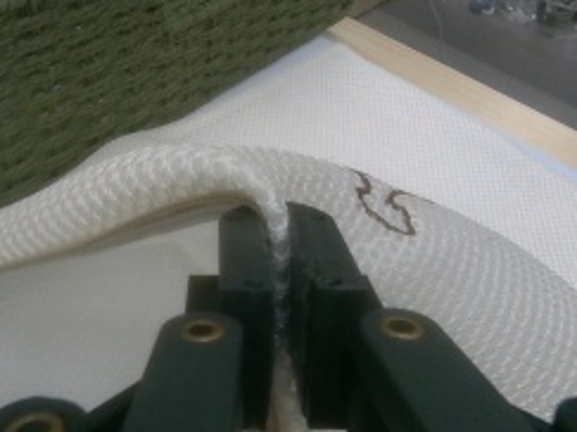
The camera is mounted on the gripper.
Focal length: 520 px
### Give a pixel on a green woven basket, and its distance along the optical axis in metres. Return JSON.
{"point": [115, 58], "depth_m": 0.264}

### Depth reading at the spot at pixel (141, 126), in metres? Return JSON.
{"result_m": 0.310}

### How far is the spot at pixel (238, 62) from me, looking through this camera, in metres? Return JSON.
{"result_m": 0.361}

